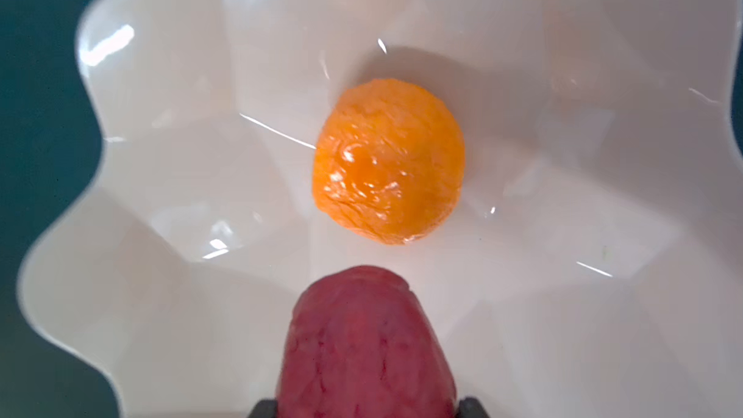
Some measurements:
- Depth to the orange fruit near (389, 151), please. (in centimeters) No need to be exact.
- 14cm.
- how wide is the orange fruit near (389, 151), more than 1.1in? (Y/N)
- Y.
